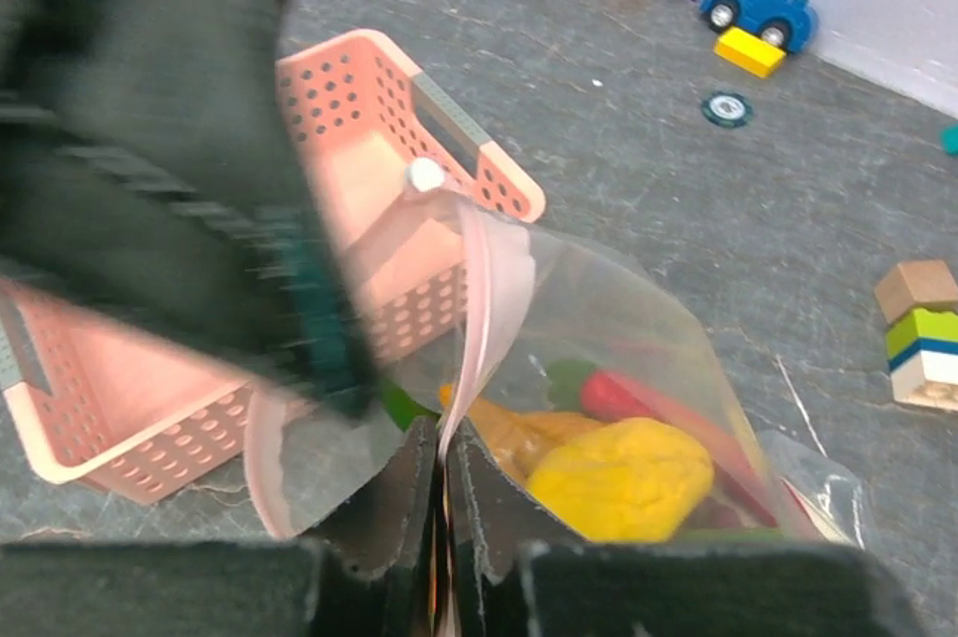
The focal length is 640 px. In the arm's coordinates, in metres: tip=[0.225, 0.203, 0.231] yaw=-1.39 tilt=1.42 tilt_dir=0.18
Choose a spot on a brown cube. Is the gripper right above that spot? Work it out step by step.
Brown cube: pixel (918, 283)
Spot straight below the gripper: (454, 596)
Error right in the image ≈ 0.291 m
Error up in the image ≈ 0.176 m
Image right, in the arm's axes = (cos(yaw), sin(yaw)) = (cos(-1.39), sin(-1.39)) = (0.180, -0.984)
Image up, in the arm's axes = (-sin(yaw), cos(yaw)) = (0.984, 0.180)
Move = error right × image right + error up × image up = 0.291 × (0.180, -0.984) + 0.176 × (0.984, 0.180) = (0.226, -0.255) m
New position = tip + move = (0.225, 0.203) + (0.226, -0.255) = (0.451, -0.052) m
Length of the move = √(0.226² + (-0.255)²) = 0.341 m
Lined up (within 0.02 m)? 0.341 ≥ 0.02, so no
